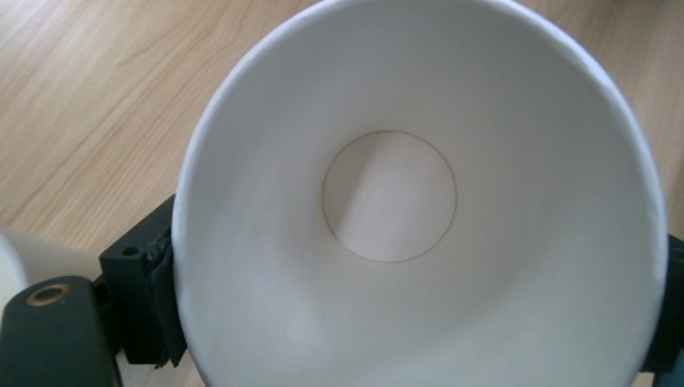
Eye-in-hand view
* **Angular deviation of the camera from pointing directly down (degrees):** 15°
